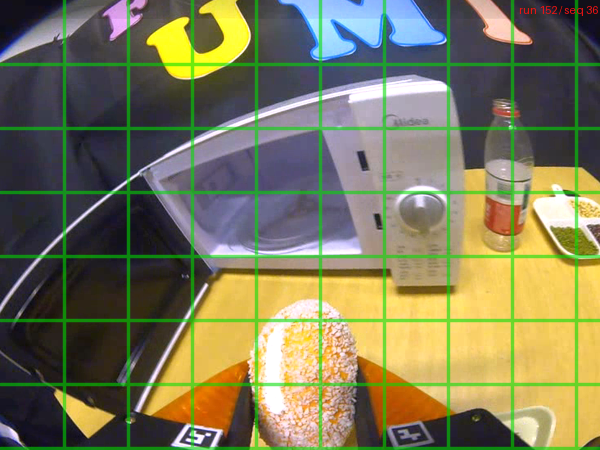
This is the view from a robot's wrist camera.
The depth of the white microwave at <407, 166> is 0.184 m.
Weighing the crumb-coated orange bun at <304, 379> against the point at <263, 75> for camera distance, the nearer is the crumb-coated orange bun at <304, 379>.
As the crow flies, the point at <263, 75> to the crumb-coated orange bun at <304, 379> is 0.677 m.
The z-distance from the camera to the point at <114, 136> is 0.667 m.
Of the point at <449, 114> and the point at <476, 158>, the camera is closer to the point at <449, 114>.
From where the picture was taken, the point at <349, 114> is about 0.195 m away.
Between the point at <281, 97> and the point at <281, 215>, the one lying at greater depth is the point at <281, 97>.
